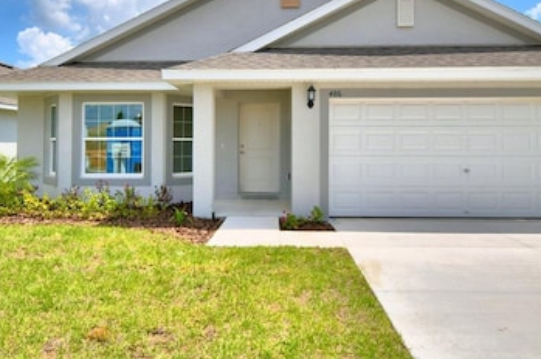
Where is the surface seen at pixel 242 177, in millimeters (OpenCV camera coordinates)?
(-760, -111, 11223)

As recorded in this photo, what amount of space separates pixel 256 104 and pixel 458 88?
16.1ft

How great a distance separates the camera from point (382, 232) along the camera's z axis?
7.75m

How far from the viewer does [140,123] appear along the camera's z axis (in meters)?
10.3

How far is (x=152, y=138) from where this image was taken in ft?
33.7

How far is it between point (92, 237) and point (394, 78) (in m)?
6.28

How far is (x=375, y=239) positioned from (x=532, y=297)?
2682 millimetres

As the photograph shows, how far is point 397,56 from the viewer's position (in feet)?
28.4

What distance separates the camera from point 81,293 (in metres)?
4.84

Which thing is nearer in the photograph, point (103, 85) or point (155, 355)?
point (155, 355)

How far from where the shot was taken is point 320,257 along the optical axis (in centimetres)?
614

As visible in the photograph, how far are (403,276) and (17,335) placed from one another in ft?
14.1

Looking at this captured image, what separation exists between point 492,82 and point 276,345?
729cm

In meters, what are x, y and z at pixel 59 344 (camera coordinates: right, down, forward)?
(-1.82, 1.40, 3.75)

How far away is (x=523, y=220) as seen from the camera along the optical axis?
8752 millimetres

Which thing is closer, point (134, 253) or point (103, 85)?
point (134, 253)

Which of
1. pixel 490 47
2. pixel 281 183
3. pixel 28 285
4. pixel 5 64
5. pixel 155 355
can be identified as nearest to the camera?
pixel 155 355

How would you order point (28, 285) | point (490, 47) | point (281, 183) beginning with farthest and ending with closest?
1. point (281, 183)
2. point (490, 47)
3. point (28, 285)

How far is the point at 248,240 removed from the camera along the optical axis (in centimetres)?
716

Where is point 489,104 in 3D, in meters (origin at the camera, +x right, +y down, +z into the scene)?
(4.58, -1.61, 8.66)

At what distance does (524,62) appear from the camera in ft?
26.7

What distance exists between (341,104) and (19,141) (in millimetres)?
8504
